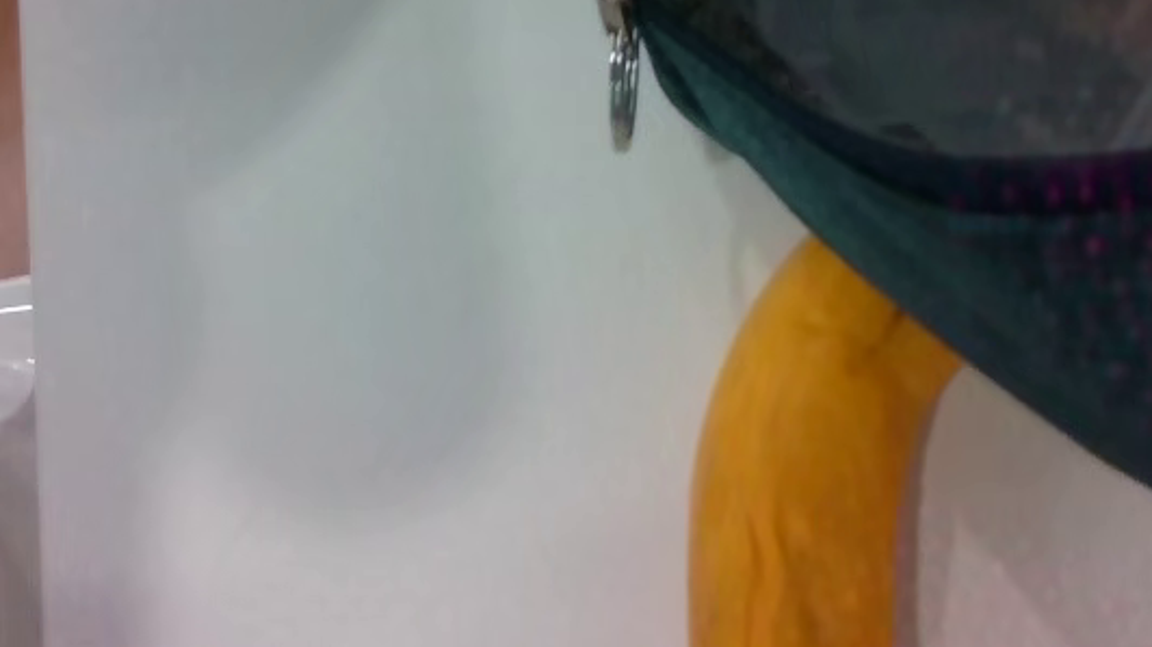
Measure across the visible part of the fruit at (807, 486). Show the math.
True size ≈ 3.9 cm
Endpoints: (696, 465), (905, 505)
Size in the image = √((905 − 696)² + (505 − 465)²) = 213 px
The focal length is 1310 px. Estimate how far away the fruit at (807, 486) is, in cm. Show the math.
Distance = focal length × true size / size in the image = 1310 × 3.9 / 213 = 24.0 cm
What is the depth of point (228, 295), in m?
0.282
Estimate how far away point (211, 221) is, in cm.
28.6
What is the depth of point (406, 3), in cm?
29.2
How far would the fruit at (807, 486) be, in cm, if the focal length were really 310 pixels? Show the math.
Distance = focal length × true size / size in the image = 310 × 3.9 / 213 = 5.7 cm
